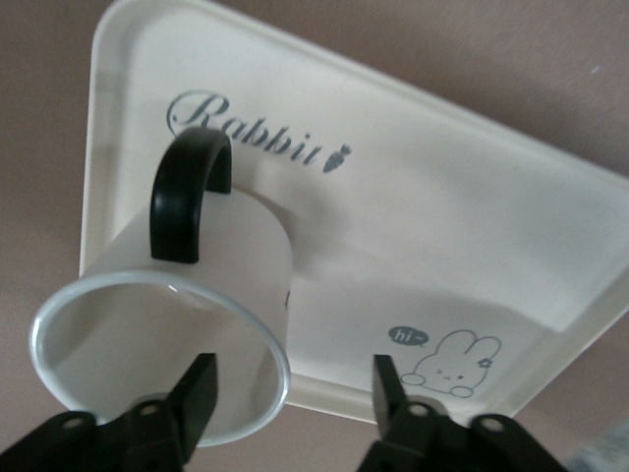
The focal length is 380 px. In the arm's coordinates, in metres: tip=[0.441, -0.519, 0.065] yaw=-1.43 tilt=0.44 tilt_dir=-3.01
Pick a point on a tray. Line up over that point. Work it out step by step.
Tray: at (462, 248)
Where the gripper would land: (299, 284)
Gap right in the image: about 0.092 m
Gap up in the image: about 0.024 m
Image right, in the arm's axes = (cos(yaw), sin(yaw)) = (cos(-1.43), sin(-1.43)) = (0.140, -0.990)
Image up, in the arm's axes = (-sin(yaw), cos(yaw)) = (0.990, 0.140)
Move = gap right * image right + gap up * image up = 0.092 * (0.140, -0.990) + 0.024 * (0.990, 0.140) = (0.037, -0.088) m
New position = tip + move = (0.441, -0.519) + (0.037, -0.088) = (0.478, -0.607) m
Distance to move = sqrt(0.037^2 + (-0.088)^2) = 0.095 m
Lined up before the move (within 0.02 m)? 0.095 >= 0.02, so no
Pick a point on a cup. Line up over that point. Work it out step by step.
Cup: at (191, 280)
Where the gripper would land: (299, 284)
Gap right in the image: about -0.029 m
Gap up in the image: about 0.066 m
Image right, in the arm's axes = (cos(yaw), sin(yaw)) = (cos(-1.43), sin(-1.43)) = (0.140, -0.990)
Image up, in the arm's axes = (-sin(yaw), cos(yaw)) = (0.990, 0.140)
Move = gap right * image right + gap up * image up = -0.029 * (0.140, -0.990) + 0.066 * (0.990, 0.140) = (0.061, 0.038) m
New position = tip + move = (0.441, -0.519) + (0.061, 0.038) = (0.502, -0.481) m
Distance to move = sqrt(0.061^2 + 0.038^2) = 0.072 m
Lined up before the move (within 0.02 m)? 0.072 >= 0.02, so no
